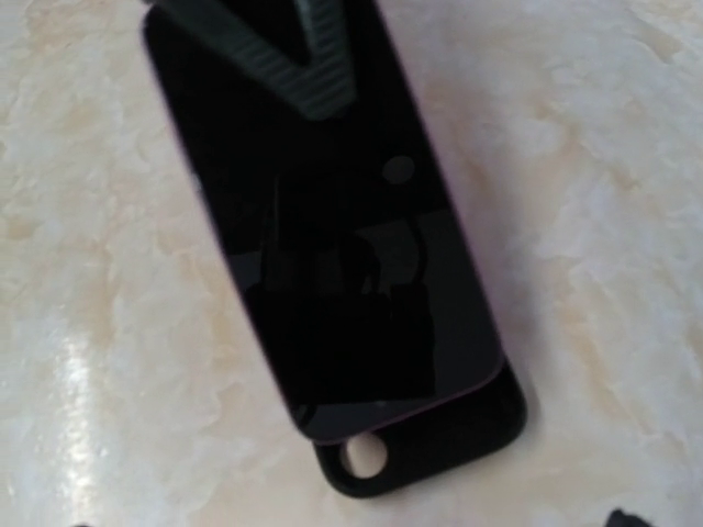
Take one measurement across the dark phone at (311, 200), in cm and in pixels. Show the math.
Real span ≈ 6.7 cm
Opposite edges: (218, 236), (433, 155)
Span in the image = √((433 − 218)² + (236 − 155)²) = 230 px
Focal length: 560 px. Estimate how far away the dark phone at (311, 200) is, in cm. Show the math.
Depth = focal length × real span / span in the image = 560 × 6.7 / 230 = 16.3 cm
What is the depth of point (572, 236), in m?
0.24
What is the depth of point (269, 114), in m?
0.16
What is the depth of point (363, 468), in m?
0.19
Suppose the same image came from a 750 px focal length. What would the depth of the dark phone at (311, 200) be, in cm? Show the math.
Depth = focal length × real span / span in the image = 750 × 6.7 / 230 = 21.8 cm
